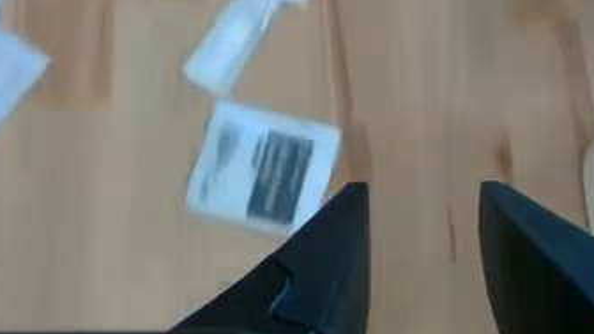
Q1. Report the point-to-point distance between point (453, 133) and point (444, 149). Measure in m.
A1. 0.009

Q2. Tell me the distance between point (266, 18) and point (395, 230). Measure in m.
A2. 0.112

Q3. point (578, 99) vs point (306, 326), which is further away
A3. point (578, 99)

